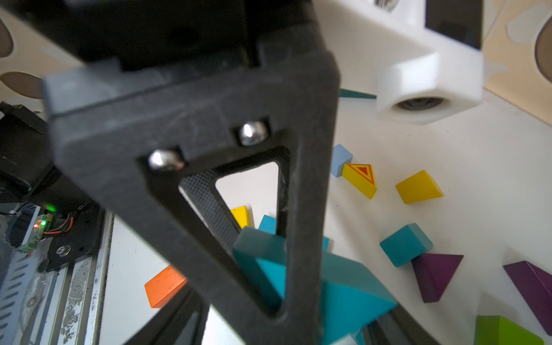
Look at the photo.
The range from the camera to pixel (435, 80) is 0.073 m.
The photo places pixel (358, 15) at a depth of 0.065 m.
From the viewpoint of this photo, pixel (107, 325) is 0.224 m away.
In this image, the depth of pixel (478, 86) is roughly 0.077 m.
